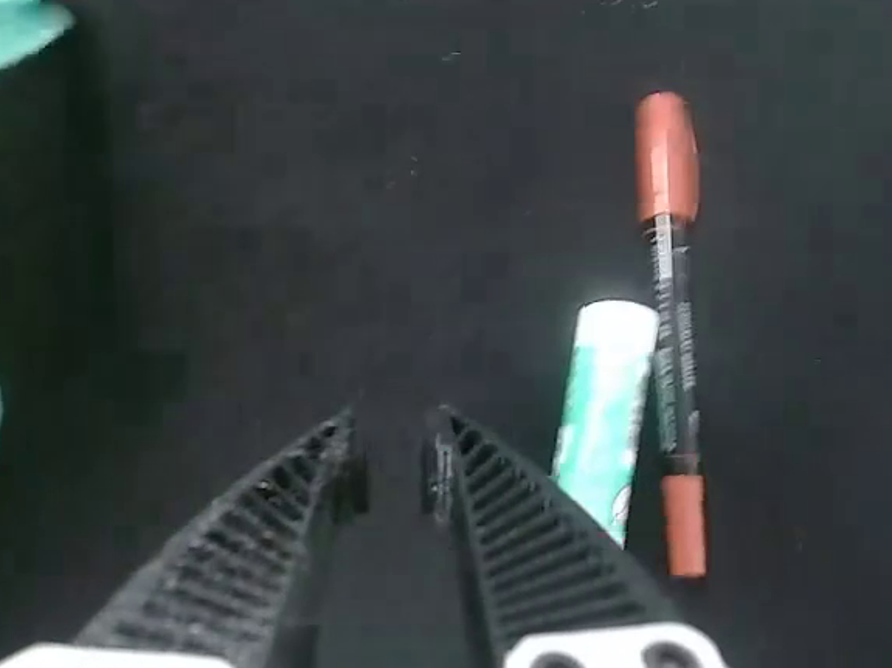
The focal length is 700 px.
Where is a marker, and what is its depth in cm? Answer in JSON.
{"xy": [664, 135], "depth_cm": 22.0}
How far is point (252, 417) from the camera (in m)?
0.20
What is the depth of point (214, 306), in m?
0.21
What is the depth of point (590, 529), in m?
0.10
